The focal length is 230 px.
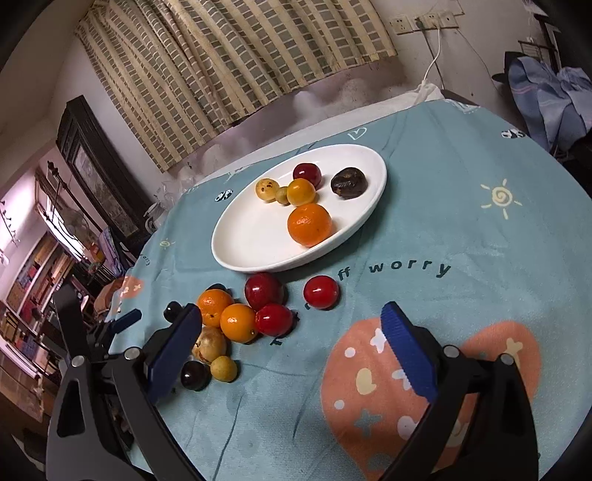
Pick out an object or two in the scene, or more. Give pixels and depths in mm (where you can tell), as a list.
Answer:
- orange (309, 225): 223 mm
- dark cabinet (99, 169)
- white oval plate (255, 237): 320 mm

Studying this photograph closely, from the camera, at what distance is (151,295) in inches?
14.11

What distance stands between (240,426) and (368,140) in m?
0.435

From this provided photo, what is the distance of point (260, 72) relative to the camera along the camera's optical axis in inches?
29.79

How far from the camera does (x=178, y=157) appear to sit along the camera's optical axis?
113.2 centimetres

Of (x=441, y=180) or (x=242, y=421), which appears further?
(x=441, y=180)

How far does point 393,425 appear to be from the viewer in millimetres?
95

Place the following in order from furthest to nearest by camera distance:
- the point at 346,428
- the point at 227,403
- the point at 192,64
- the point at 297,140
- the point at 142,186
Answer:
the point at 142,186, the point at 192,64, the point at 297,140, the point at 227,403, the point at 346,428

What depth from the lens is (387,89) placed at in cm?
80.1

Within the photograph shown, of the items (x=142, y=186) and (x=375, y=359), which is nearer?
(x=375, y=359)

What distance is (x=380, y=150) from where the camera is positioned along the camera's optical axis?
12.34 inches

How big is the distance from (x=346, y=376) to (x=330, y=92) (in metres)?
1.087

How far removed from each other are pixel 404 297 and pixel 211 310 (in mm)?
182

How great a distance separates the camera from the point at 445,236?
16.3cm

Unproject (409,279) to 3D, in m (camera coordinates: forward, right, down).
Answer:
(0.164, 0.093, 0.031)

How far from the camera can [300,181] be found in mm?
291

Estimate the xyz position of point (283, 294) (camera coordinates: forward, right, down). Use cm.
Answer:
(22.5, -0.9, 5.3)

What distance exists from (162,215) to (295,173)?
3.241 ft
